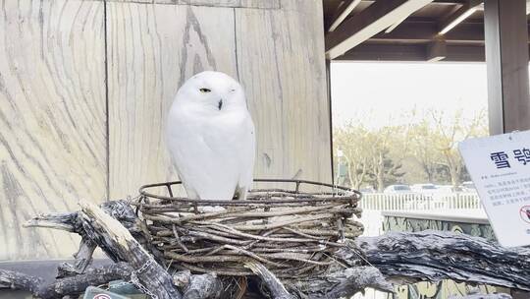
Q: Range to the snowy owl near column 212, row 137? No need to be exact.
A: Looks like 336cm.
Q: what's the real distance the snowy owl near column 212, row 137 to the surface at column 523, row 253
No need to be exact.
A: Approximately 141cm.
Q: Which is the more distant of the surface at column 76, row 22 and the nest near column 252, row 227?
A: That's the surface at column 76, row 22.
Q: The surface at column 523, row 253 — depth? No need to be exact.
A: The camera is 365cm from the surface at column 523, row 253.
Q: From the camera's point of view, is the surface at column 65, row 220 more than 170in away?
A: no
